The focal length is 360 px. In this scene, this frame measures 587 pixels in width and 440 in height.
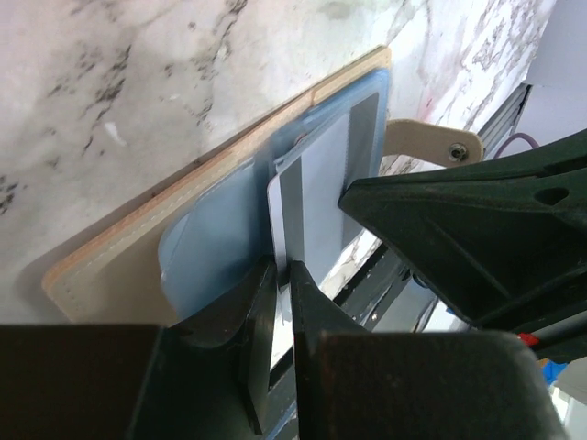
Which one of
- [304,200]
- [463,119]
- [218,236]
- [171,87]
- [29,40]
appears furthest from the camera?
[463,119]

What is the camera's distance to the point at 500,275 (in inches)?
5.74

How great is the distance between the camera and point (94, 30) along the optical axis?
0.07 meters

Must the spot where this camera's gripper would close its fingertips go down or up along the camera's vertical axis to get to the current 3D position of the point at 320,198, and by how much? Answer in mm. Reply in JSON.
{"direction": "up", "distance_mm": 30}

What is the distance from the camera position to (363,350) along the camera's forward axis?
33 mm

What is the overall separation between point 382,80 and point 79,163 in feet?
0.41

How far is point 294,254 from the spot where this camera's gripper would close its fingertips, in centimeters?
1.1

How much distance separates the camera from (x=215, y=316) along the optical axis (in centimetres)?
8.6

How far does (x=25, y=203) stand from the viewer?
0.07 meters

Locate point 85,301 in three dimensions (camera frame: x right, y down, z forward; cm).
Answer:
(-5.2, 1.9, 8.8)

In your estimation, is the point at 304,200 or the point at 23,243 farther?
the point at 304,200

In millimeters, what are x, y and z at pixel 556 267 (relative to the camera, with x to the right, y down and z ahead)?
(94, 16, 129)

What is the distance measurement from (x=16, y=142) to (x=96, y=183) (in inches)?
0.71

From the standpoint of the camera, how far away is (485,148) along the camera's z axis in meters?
0.51

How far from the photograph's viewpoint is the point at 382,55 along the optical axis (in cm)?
15.9

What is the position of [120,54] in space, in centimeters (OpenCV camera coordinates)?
(-3.7, -3.6, 7.5)

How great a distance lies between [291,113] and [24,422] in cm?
11.3

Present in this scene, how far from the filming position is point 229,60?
9.8 centimetres

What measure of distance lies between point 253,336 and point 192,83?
0.214 ft

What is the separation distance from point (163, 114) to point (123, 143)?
0.041 feet

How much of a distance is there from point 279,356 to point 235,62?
174 mm

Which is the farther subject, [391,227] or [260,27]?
[391,227]

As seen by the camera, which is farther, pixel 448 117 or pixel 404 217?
pixel 448 117

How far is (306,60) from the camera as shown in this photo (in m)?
0.12

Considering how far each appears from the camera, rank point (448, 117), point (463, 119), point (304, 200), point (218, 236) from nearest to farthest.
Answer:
point (218, 236) → point (304, 200) → point (448, 117) → point (463, 119)

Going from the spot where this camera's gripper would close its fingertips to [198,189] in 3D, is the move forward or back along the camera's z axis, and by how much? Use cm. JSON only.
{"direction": "back", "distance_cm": 4.5}

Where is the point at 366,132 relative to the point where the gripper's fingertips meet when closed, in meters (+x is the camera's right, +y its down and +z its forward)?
(0.039, -0.061, 0.016)
